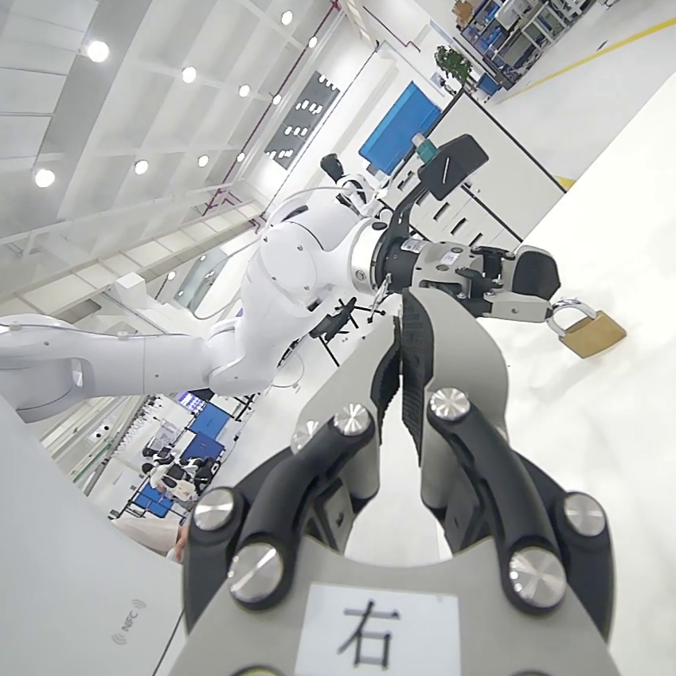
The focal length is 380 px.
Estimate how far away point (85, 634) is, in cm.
29.4
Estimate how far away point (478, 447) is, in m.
0.077
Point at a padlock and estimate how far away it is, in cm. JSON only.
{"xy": [597, 332], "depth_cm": 31.6}
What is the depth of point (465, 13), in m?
4.604
